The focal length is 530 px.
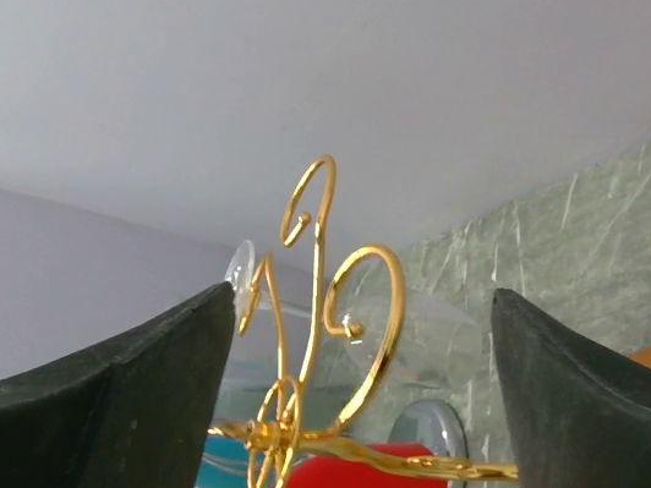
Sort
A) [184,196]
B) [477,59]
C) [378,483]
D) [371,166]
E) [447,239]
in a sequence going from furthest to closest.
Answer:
[184,196]
[447,239]
[371,166]
[477,59]
[378,483]

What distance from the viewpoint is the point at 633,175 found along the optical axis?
47.5cm

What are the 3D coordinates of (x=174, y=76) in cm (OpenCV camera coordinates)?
(-14.8, -16.7, 54.0)

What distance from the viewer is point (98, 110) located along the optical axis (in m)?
0.63

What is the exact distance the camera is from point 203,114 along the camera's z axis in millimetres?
597

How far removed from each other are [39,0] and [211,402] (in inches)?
18.62

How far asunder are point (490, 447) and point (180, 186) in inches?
21.55

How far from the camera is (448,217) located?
710 millimetres

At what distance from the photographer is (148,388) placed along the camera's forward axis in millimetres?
96

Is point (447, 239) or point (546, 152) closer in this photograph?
point (546, 152)

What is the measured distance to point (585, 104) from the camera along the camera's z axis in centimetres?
44.9

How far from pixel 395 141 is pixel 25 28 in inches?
14.52

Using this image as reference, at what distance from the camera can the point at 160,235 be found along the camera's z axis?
1010 mm

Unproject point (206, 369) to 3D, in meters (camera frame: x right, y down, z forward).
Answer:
(-0.026, 0.028, 0.124)

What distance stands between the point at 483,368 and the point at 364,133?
29.9cm

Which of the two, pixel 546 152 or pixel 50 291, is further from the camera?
pixel 50 291

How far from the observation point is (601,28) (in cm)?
37.0

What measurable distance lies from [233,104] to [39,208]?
539 millimetres

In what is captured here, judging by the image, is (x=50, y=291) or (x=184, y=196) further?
(x=50, y=291)

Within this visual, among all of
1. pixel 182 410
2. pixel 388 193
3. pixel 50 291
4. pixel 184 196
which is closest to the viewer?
pixel 182 410

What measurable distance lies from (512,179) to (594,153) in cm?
10.0

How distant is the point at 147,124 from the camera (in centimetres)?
64.2

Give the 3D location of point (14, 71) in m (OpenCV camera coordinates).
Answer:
(-0.325, -0.182, 0.585)
